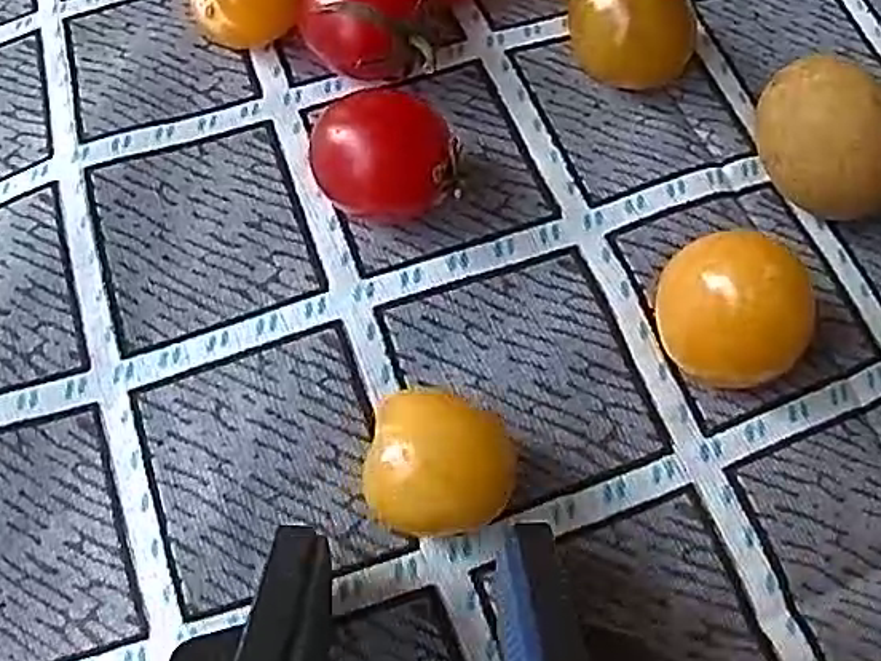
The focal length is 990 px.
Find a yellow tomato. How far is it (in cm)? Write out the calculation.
Position in the image: (438, 462)
Endpoints: (361, 463), (517, 463)
Apparent size = 517 - 361 = 156 px
Physical size ~ 2.0 cm
Distance from the camera = focal length * physical size / apparent size = 990 * 2.0 / 156 = 12.7 cm
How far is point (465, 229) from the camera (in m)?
0.16
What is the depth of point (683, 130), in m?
0.17
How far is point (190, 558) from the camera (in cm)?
13.2
